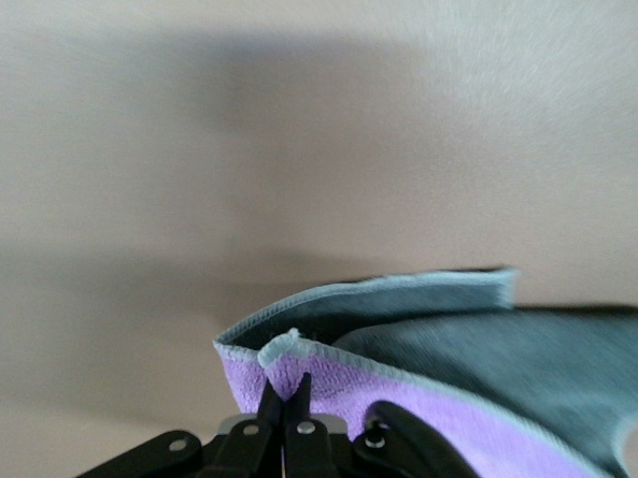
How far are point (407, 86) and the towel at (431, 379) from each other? 13.4 centimeters
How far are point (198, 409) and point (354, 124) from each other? 20.0 centimeters
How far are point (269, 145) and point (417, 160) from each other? 6.7 centimeters
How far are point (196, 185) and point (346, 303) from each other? 9.4 centimeters
